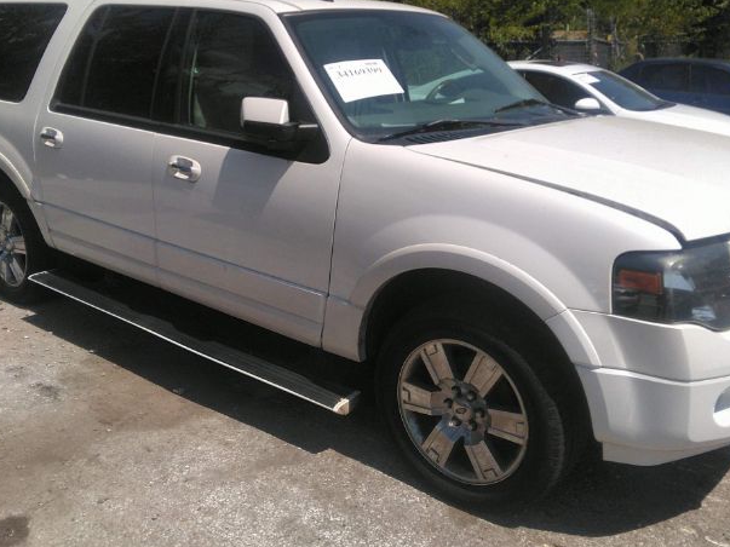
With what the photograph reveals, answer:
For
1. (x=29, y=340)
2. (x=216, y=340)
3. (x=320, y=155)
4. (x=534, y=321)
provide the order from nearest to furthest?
(x=534, y=321) < (x=320, y=155) < (x=216, y=340) < (x=29, y=340)

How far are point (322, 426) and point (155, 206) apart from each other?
135 centimetres

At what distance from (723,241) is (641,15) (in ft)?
59.5

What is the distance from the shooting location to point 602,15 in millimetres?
19237

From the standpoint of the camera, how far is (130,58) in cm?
455

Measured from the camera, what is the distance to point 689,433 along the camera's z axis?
2.86 m

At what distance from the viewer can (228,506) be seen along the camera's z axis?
11.4 feet

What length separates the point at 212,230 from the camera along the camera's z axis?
401 cm

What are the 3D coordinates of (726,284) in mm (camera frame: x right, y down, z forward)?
(1218, 39, 2854)

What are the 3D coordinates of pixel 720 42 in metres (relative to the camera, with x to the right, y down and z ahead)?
(9.47, -6.13, 22.36)

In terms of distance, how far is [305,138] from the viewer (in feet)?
11.8

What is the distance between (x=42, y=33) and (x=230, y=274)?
87.6 inches

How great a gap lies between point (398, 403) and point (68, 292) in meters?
2.31

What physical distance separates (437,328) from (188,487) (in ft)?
4.11

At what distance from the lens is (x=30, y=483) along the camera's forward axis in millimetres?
3664

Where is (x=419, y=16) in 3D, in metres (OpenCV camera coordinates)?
(0.29, -1.39, 4.59)

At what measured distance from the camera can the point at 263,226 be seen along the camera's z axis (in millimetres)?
3779

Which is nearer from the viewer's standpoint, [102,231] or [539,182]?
[539,182]

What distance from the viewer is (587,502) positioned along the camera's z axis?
3.52m

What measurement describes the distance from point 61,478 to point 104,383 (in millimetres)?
980

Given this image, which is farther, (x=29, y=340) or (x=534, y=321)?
(x=29, y=340)

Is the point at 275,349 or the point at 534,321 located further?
the point at 275,349

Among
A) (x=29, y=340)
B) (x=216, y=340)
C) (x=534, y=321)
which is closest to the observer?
(x=534, y=321)
